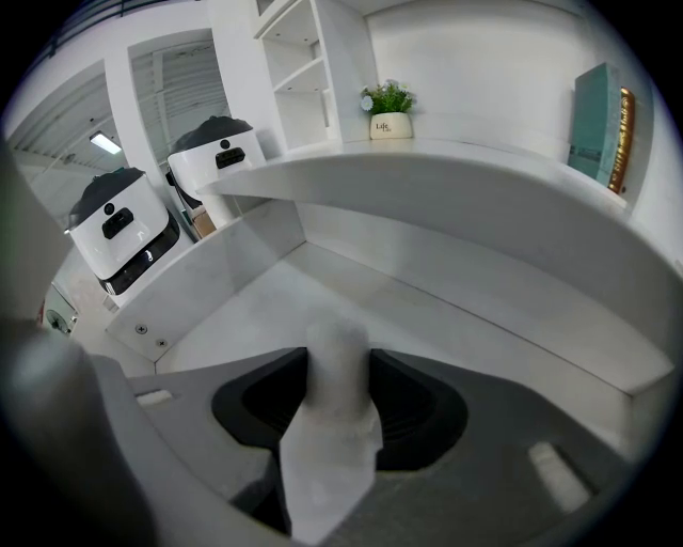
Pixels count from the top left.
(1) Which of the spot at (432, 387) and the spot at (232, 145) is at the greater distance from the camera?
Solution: spot at (232, 145)
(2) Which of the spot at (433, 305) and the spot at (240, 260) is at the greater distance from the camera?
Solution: spot at (240, 260)
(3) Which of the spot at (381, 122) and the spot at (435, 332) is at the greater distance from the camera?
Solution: spot at (381, 122)
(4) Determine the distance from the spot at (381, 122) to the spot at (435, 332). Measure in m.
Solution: 0.544
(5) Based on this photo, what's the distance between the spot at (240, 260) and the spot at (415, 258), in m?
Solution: 0.196
